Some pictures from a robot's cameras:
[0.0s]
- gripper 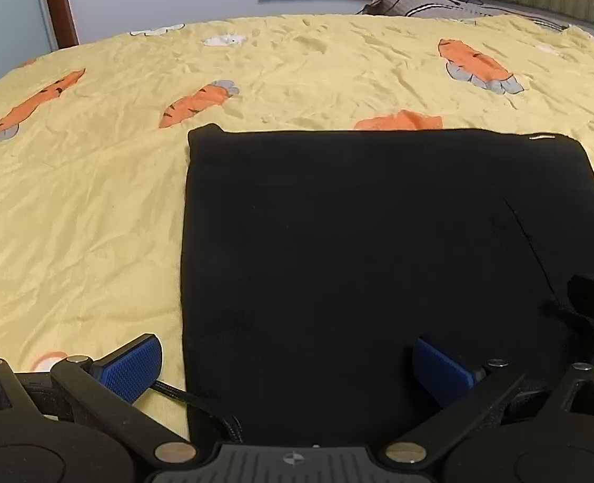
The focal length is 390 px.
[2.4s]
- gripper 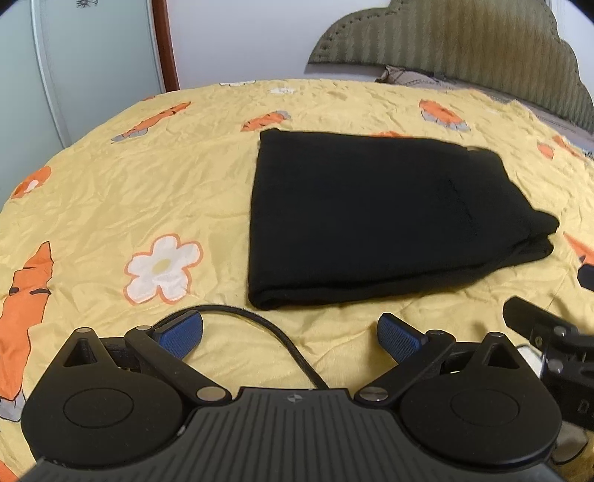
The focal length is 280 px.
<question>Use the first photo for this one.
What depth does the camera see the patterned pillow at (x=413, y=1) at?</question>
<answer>Approx. 89.8 centimeters</answer>
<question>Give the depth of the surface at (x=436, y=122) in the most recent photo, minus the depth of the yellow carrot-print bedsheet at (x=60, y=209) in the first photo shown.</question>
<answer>15.8 centimeters</answer>
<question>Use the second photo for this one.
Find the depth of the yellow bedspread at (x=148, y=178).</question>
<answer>Approx. 27.9 centimeters</answer>
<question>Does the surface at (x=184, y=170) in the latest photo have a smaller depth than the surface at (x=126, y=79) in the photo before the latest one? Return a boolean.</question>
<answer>True</answer>
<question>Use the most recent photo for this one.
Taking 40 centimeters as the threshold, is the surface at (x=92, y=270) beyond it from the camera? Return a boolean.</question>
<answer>False</answer>
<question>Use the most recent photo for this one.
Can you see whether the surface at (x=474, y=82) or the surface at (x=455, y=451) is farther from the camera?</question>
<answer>The surface at (x=474, y=82)</answer>
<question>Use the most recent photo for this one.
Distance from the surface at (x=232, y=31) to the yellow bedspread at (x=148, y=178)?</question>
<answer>Approx. 127.0 centimeters</answer>
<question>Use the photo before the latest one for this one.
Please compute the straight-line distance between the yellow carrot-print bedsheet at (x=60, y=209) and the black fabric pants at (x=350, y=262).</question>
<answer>Approx. 19.9 centimeters</answer>
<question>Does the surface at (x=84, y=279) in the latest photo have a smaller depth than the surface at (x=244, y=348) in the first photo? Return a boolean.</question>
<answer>False</answer>
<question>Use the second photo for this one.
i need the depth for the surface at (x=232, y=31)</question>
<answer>Approx. 103.7 centimeters</answer>
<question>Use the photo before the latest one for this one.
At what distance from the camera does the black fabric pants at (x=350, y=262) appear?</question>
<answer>Approx. 17.3 centimeters</answer>
